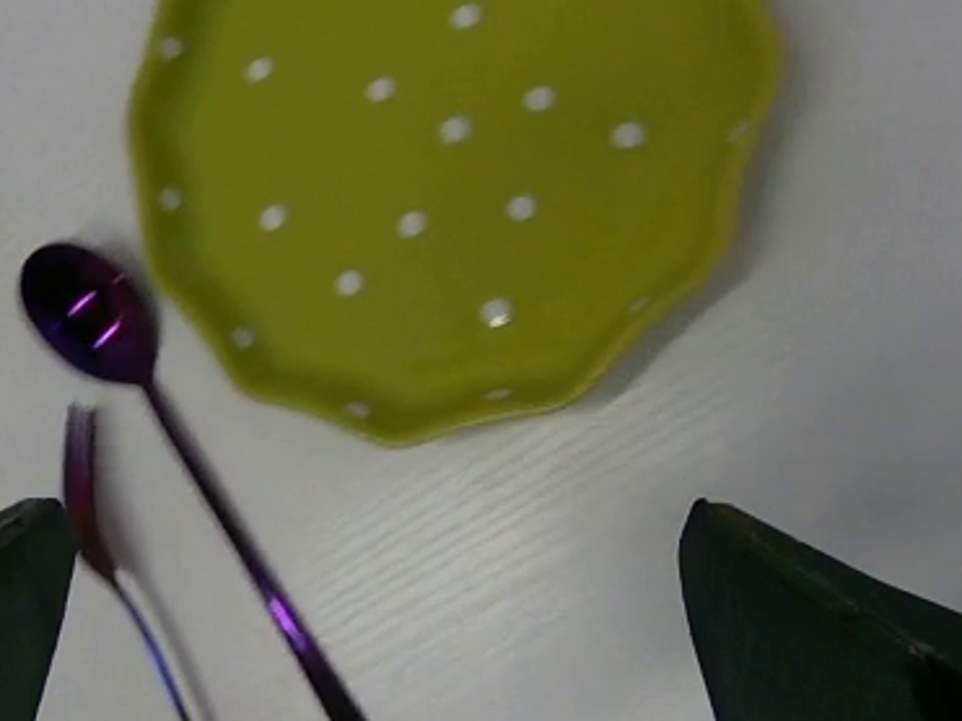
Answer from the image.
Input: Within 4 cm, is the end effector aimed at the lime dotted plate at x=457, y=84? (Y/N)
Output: N
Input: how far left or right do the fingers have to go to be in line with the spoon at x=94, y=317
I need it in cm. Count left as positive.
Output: 9.3
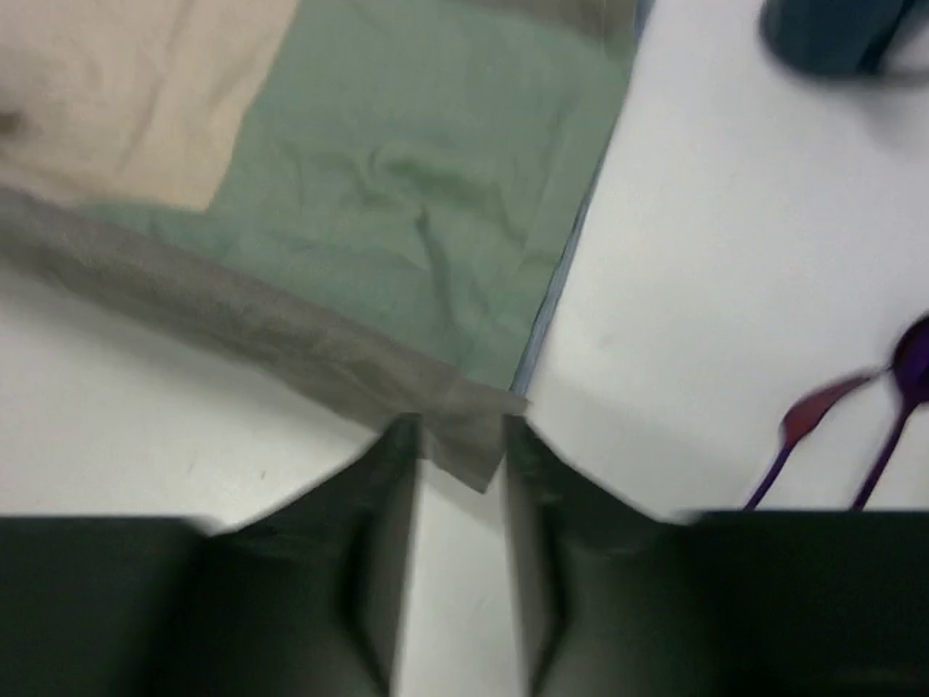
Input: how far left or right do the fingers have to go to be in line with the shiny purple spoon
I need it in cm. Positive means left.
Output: -22.2
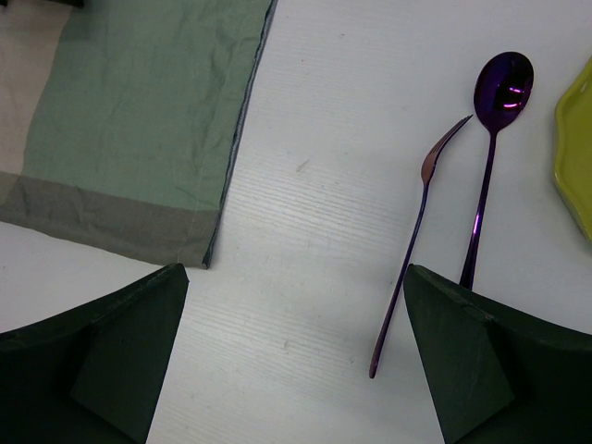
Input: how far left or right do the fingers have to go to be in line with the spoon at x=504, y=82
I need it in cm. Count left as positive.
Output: -15.2
